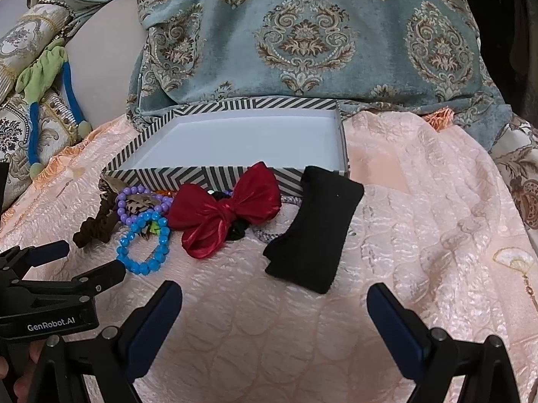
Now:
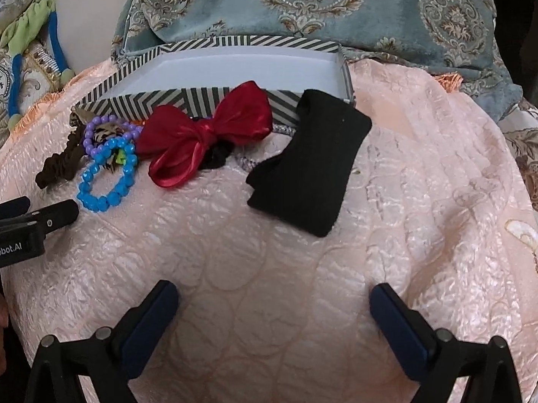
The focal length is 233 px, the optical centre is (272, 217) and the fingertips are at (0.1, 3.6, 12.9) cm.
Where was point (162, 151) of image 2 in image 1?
[192, 227]
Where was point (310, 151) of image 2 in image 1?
[312, 225]
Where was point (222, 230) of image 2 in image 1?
[246, 287]
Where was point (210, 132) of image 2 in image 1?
[230, 211]
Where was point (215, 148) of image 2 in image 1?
[236, 223]
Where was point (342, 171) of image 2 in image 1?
[338, 239]
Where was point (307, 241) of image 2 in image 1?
[312, 296]
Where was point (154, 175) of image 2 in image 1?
[188, 248]
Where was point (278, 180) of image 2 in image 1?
[287, 253]
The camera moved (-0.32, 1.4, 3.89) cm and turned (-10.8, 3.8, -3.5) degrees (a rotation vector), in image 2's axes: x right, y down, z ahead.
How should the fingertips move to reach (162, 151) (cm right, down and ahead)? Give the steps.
Match in image 1: (192, 227)
Lens distortion: too large to triangulate
Depth by eye: about 15.2 cm
Right of the camera: about -8.0 cm
Down from the camera: about -4.9 cm
Offset = (right, down, depth) - fingertips = (-8.0, -4.9, 15.2) - (0.1, 3.6, 12.9) = (-8.1, -8.5, 2.3) cm
Between the fingers? no
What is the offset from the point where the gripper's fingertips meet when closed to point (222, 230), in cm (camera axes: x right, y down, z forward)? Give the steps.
Match in image 1: (246, 287)
Lens distortion: too large to triangulate
Depth by eye: about 12.5 cm
Right of the camera = (x - centre x) * depth / focal length = (222 - 272) * 12.5 / 233 = -2.7 cm
Down from the camera = (y - centre y) * depth / focal length = (230 - 217) * 12.5 / 233 = 0.7 cm
Offset = (right, down, depth) - fingertips = (-2.7, 0.7, 12.5) - (0.1, 3.6, 12.9) = (-2.8, -2.9, -0.4) cm
Between the fingers? no
